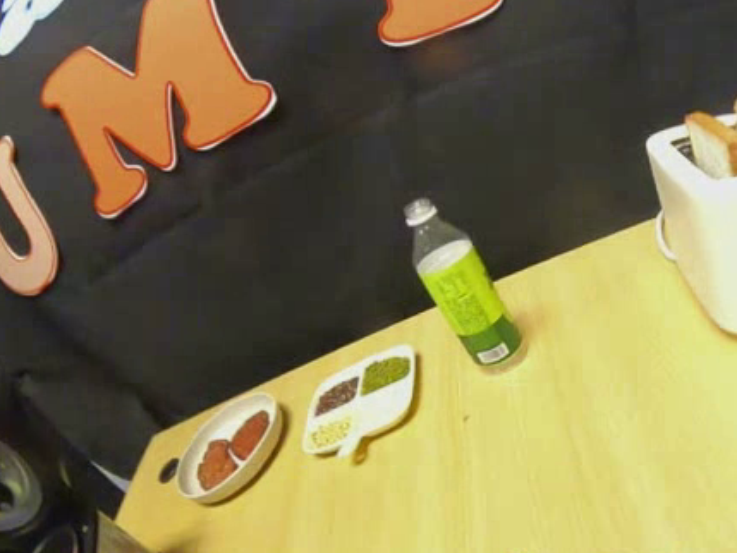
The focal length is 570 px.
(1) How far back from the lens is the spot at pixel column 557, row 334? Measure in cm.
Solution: 55.0
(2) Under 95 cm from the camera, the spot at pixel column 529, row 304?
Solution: yes
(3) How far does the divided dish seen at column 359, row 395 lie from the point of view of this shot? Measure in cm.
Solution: 65.1
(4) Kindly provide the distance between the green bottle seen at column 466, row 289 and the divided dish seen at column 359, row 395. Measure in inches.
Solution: 8.8
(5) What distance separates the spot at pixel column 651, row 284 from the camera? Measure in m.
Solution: 0.531
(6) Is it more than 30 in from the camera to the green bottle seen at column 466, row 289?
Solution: no
